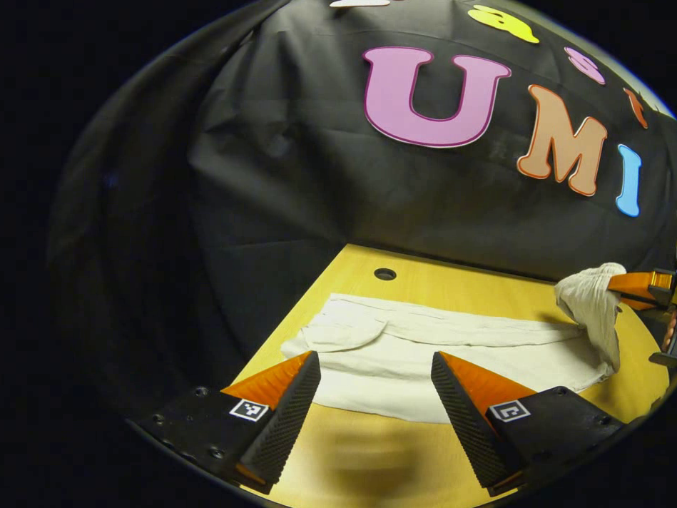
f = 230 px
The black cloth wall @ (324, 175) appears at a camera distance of 51.9cm.
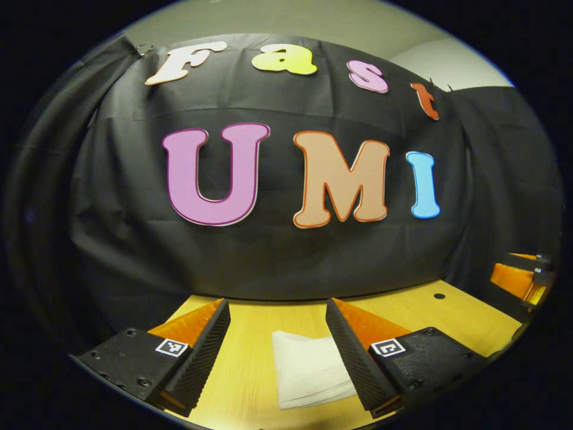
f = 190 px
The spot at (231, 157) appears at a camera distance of 46.1cm.
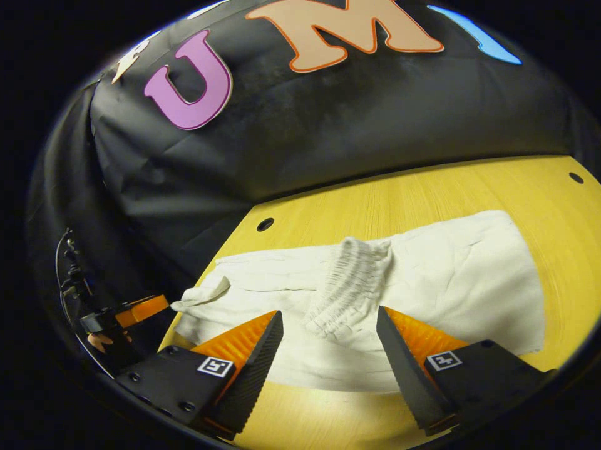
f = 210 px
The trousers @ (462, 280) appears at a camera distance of 16.5cm.
